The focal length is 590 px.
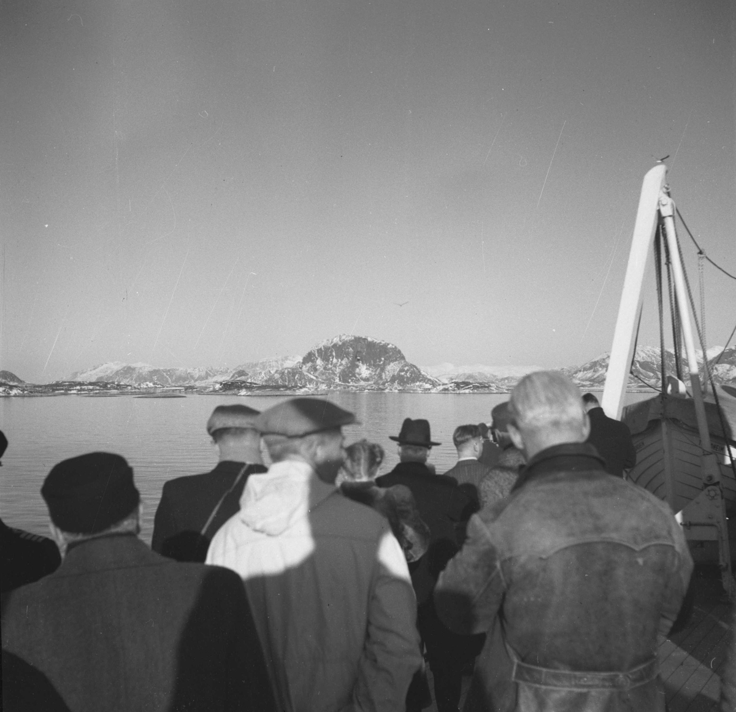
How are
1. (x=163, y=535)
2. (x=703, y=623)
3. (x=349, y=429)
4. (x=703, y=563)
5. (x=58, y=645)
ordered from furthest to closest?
(x=349, y=429), (x=703, y=563), (x=703, y=623), (x=163, y=535), (x=58, y=645)

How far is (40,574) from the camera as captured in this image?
96.9 inches

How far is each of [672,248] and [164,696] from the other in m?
8.11

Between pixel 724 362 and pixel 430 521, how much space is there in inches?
404

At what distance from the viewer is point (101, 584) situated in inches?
63.2

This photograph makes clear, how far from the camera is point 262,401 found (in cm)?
6812

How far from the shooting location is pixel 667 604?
79.2 inches

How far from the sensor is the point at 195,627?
164 centimetres

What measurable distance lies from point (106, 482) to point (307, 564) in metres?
0.75

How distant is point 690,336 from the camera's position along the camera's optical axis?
7828mm

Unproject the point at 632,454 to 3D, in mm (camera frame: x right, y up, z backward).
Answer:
(2189, -819, -4898)

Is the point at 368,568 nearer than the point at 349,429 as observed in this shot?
Yes

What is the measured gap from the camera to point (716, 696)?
382 cm

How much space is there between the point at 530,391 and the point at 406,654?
1011mm

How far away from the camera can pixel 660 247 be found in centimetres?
879

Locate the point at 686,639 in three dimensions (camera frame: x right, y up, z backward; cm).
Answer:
(258, -230, -479)

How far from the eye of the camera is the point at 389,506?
316cm

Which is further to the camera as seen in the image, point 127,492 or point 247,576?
point 247,576

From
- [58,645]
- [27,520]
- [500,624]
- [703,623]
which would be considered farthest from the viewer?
[27,520]

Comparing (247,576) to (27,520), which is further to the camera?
(27,520)

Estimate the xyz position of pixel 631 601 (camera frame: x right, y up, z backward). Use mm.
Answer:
(829, -774, -1859)

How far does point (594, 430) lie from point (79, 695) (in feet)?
13.9

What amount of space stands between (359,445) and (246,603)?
190 centimetres
